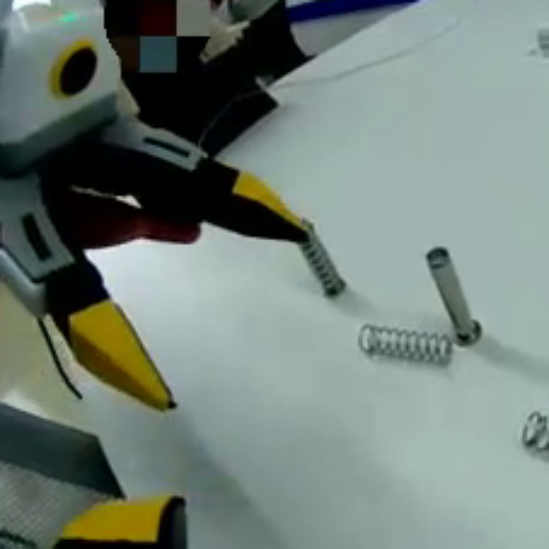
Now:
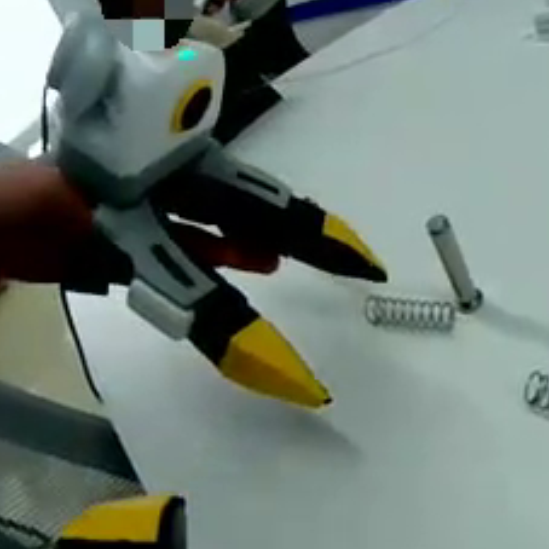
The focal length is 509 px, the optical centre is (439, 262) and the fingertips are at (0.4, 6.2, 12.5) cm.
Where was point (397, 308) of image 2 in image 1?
[393, 339]
